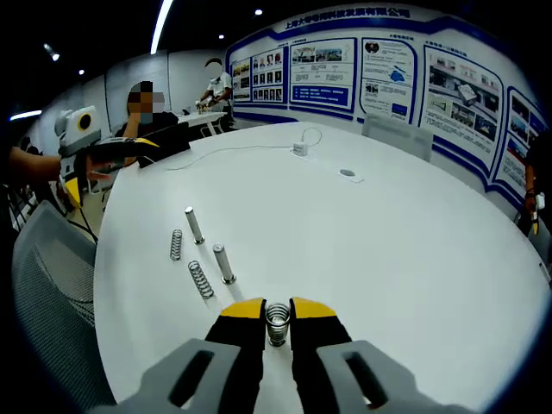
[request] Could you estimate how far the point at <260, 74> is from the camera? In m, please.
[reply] 2.762 metres.
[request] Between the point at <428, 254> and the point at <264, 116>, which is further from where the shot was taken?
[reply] The point at <264, 116>.
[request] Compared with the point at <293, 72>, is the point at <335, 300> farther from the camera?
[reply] No.
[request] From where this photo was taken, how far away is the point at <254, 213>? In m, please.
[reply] 0.303 metres.
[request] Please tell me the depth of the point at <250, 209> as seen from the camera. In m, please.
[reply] 0.314 metres.
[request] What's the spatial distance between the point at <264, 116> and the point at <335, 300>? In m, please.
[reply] 3.719 metres.
